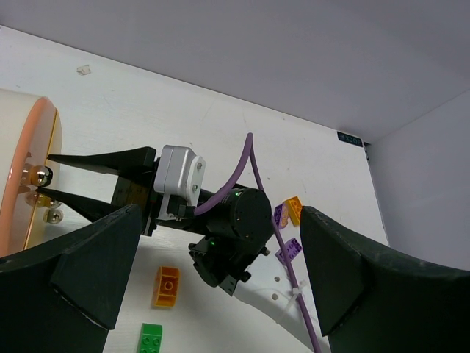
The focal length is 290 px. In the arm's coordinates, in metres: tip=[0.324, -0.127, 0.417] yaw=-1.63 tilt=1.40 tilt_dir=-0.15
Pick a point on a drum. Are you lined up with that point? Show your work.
Drum: at (22, 184)
Where the gripper would land if lowered straight down: (110, 291)
Error right in the image ≈ -0.120 m
Error up in the image ≈ 0.062 m
Image right, in the arm's axes = (cos(yaw), sin(yaw)) = (cos(-1.63), sin(-1.63)) = (-0.059, -0.998)
Image up, in the arm's axes = (-sin(yaw), cos(yaw)) = (0.998, -0.059)
Move = error right * image right + error up * image up = -0.120 * (-0.059, -0.998) + 0.062 * (0.998, -0.059) = (0.069, 0.116) m
New position = tip + move = (0.324, -0.127) + (0.069, 0.116) = (0.393, -0.011) m
Length of the move = sqrt(0.069^2 + 0.116^2) = 0.135 m
Lined up (within 0.02 m)? 0.135 >= 0.02, so no
